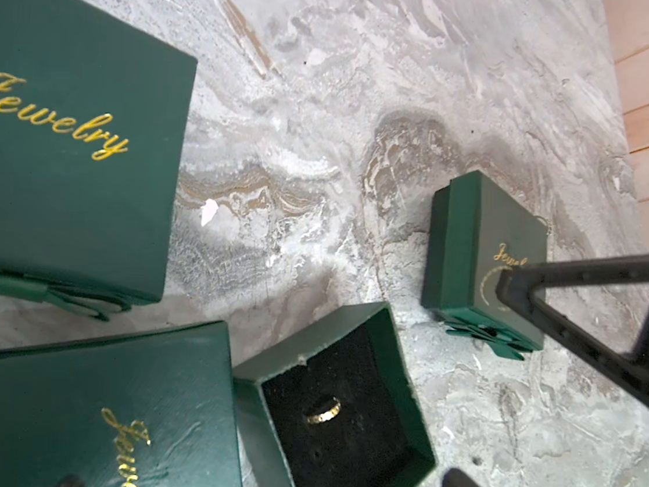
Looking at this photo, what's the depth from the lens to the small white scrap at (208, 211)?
17.1cm from the camera.
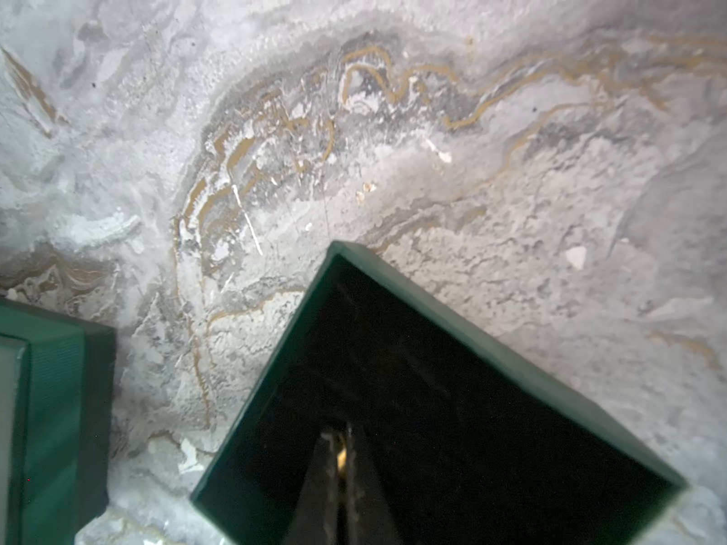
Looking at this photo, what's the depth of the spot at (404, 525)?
8.9cm from the camera.
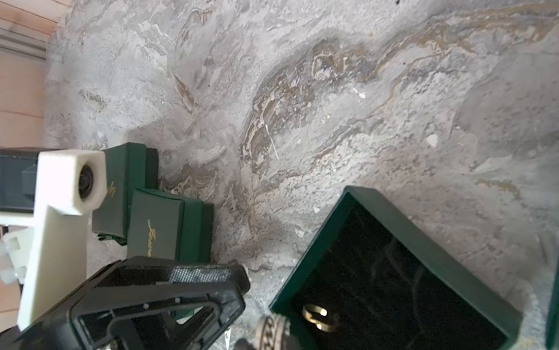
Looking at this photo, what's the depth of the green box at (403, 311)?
16.4cm from the camera.
